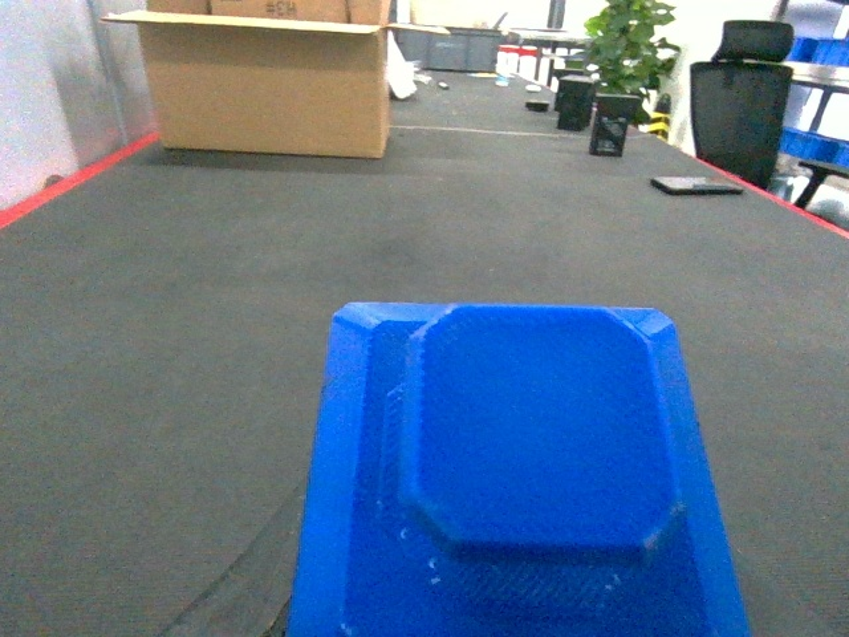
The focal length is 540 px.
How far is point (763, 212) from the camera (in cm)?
97.9
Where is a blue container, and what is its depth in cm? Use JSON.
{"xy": [576, 465], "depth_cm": 6.2}
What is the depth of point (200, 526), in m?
0.339
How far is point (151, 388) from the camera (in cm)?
45.1
